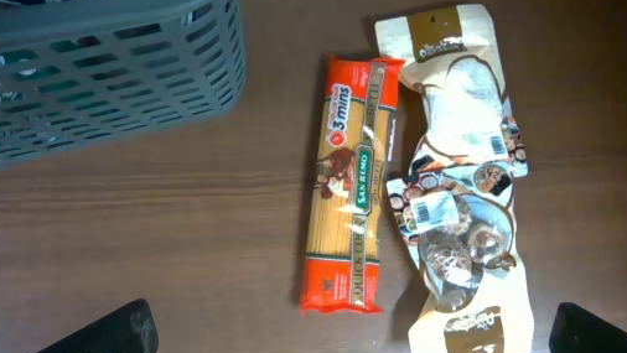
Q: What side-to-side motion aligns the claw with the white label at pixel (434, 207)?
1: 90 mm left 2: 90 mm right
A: 2: 90 mm right
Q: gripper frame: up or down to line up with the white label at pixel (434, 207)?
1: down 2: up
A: 1: down
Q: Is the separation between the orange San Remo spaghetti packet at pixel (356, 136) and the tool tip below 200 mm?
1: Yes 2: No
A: 2: No
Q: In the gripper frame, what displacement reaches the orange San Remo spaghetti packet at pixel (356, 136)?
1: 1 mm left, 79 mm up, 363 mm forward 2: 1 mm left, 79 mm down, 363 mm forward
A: 2: 1 mm left, 79 mm down, 363 mm forward
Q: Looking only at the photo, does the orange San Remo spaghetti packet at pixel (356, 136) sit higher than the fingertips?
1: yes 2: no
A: 1: yes
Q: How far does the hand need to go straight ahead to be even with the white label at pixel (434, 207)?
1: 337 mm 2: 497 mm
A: 1: 337 mm
